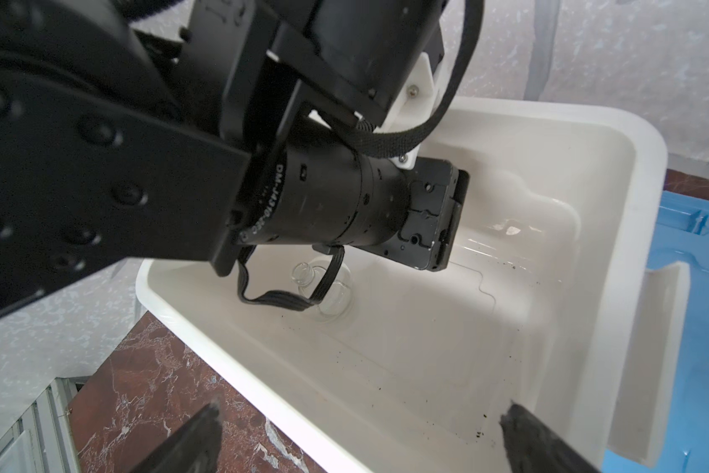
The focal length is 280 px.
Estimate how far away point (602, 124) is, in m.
0.17
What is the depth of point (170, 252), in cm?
7.7
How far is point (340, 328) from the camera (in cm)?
35.1
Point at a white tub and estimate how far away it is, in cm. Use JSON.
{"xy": [389, 387], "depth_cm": 30.3}
